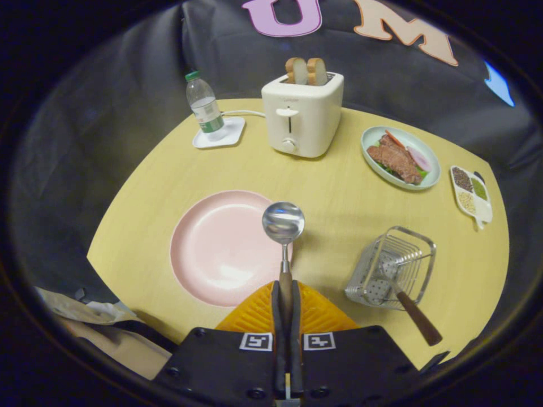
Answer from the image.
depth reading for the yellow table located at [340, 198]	13 inches
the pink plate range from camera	12 inches
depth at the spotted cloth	Not in frame
